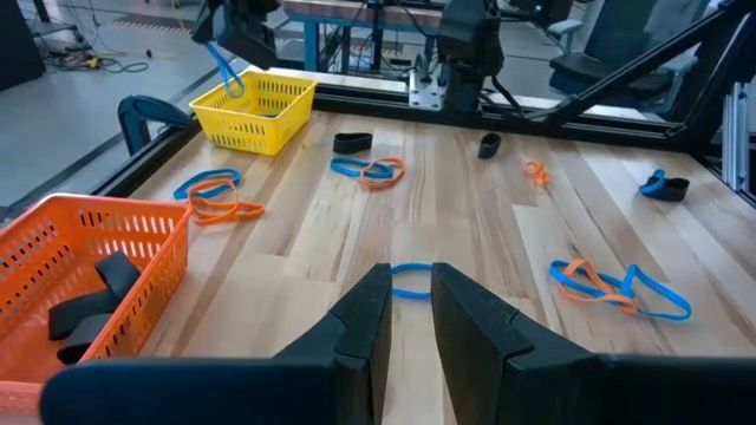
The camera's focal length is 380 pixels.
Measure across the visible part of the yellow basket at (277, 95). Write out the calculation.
Physical span ≈ 15.1 cm
Opposite edges: (190, 103), (307, 119)
Apparent span = √((307 − 190)² + (119 − 103)²) = 118 px
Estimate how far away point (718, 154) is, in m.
0.567
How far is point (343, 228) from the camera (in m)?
0.380
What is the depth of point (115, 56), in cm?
331.2
